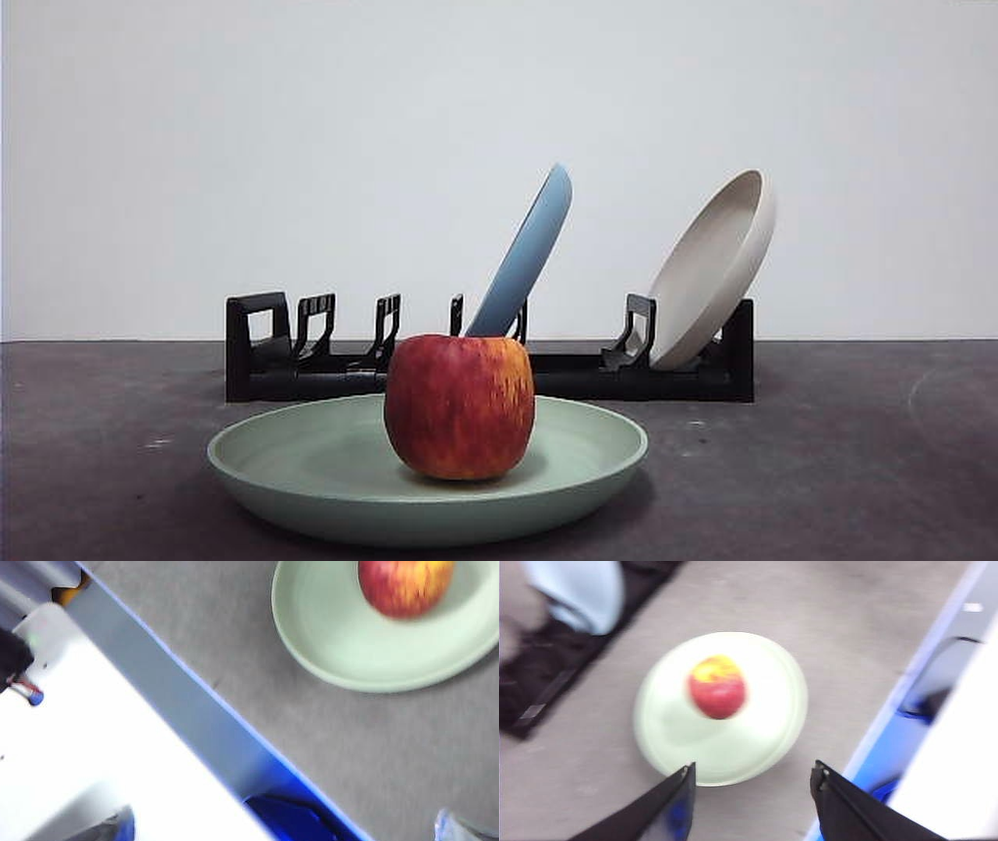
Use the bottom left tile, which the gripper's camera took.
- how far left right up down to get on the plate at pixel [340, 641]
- Right 0.044 m / up 0.013 m.
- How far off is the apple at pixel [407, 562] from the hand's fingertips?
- 0.240 m.
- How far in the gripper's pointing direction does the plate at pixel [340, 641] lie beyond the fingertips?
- 0.264 m.
